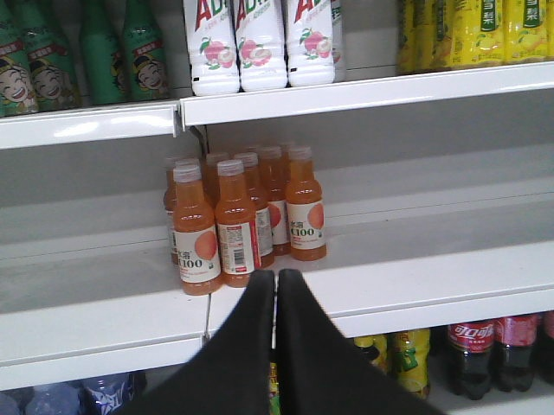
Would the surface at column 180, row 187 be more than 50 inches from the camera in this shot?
Nope.
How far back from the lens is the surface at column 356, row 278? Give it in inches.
I'd estimate 26.2 inches.
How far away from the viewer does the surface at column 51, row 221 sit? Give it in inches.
That's 33.2 inches.
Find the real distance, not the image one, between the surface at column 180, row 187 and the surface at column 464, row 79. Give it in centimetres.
Estimated: 40.0 centimetres.
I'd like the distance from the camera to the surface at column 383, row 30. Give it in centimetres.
It's 80.4 centimetres away.
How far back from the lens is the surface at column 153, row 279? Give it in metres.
About 0.730 metres from the camera.
